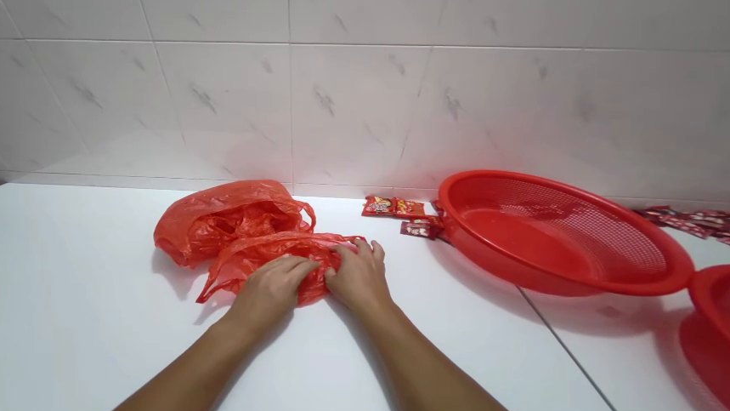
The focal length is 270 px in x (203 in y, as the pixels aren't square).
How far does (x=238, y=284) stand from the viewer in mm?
395

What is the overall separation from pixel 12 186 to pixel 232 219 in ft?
5.635

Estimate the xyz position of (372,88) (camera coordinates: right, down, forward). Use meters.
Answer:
(0.016, -0.299, 0.492)

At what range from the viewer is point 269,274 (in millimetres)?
373

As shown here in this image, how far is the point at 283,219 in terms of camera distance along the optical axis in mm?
553

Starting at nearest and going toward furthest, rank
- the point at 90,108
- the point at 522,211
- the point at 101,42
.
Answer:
1. the point at 101,42
2. the point at 90,108
3. the point at 522,211

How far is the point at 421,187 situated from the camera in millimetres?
729

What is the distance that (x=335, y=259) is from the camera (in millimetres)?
508

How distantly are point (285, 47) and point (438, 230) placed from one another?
575 mm

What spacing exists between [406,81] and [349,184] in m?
0.337

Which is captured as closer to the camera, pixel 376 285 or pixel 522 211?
pixel 376 285

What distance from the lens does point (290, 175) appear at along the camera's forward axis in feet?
2.112

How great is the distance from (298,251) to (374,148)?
333 mm

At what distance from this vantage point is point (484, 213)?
0.715 meters

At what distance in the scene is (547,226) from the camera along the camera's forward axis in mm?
715

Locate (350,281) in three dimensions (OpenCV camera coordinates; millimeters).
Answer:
(-25, 141, 416)

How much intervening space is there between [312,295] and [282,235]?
13.1 cm

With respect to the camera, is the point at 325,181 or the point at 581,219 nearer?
the point at 325,181

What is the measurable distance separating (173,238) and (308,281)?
23.3 cm

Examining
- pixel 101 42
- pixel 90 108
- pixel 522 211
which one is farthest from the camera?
pixel 522 211

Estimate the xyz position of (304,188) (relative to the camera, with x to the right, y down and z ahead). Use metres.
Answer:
(-0.157, -0.055, 0.681)

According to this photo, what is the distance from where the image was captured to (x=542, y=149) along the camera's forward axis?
2.232 ft
